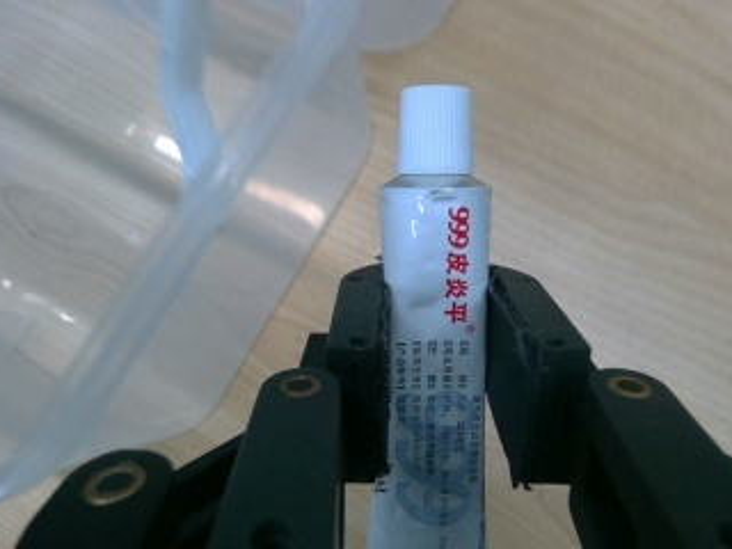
Please report the distance between the lens and the spot at pixel (591, 81).
about 22.0 cm

Less than 41 cm from the camera: is that where the spot at pixel (69, 188) is?
yep

quick check: the spot at pixel (248, 312) or the spot at pixel (454, 181) closer to cam?
the spot at pixel (454, 181)

From this vantage point, how far off is the spot at pixel (184, 26)?
about 11.3 cm

Report the depth value at the spot at pixel (655, 330).
about 19.5 cm

Where along the depth axis is the spot at pixel (117, 303), counting from the camera?
about 22.4 cm

